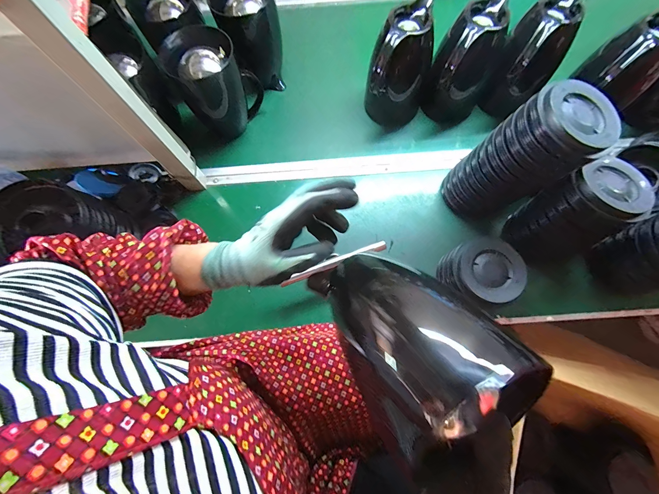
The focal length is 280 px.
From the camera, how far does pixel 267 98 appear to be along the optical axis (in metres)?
0.709

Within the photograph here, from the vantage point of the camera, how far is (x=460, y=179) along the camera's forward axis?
575 millimetres

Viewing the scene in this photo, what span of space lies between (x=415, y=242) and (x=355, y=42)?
0.518 m

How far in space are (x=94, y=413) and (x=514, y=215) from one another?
0.672 m

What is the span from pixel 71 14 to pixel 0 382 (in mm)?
397

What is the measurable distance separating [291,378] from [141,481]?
239 mm

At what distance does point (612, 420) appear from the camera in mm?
678

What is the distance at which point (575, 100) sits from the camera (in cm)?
39.7

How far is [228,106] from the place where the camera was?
61.6cm

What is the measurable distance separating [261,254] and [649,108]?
0.908 m

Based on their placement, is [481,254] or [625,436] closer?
[481,254]

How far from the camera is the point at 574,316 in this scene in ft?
1.752

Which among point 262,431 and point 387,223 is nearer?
point 262,431

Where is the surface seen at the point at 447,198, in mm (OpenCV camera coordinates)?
(254, -105, 610)

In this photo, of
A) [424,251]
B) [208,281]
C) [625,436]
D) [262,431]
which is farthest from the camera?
[625,436]

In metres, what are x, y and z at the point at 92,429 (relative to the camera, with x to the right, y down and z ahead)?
(-0.148, 0.114, 0.177)

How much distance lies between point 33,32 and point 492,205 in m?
0.725

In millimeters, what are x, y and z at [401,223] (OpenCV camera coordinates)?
(152, -49, 595)

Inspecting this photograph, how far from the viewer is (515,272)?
1.565 feet

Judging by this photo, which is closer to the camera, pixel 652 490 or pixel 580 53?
pixel 652 490

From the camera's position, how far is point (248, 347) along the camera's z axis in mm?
437

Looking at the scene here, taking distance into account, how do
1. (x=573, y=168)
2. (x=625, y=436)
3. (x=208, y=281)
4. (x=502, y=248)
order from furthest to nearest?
(x=625, y=436) > (x=502, y=248) > (x=573, y=168) > (x=208, y=281)

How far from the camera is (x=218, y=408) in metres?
0.252
